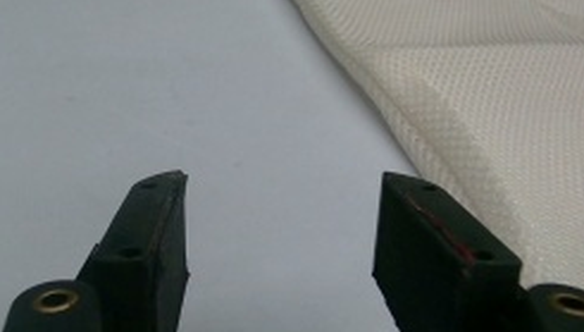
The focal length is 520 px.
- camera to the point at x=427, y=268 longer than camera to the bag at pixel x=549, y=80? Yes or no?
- no
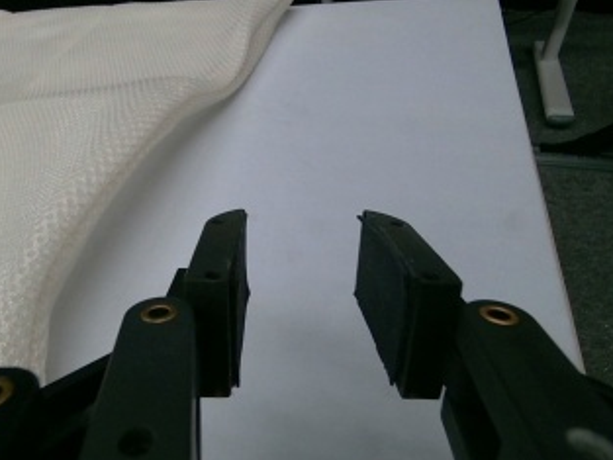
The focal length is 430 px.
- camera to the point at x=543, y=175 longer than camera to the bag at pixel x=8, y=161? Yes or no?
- yes
